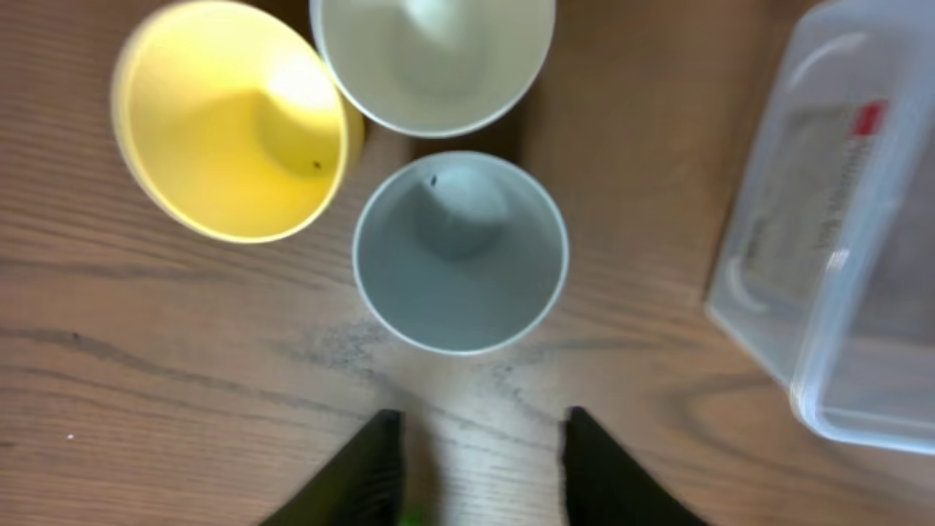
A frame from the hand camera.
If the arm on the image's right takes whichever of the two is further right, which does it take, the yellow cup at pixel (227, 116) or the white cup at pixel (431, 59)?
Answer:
The white cup
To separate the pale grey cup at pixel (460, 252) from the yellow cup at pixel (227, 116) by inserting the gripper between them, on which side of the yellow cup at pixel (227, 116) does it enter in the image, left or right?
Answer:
Right
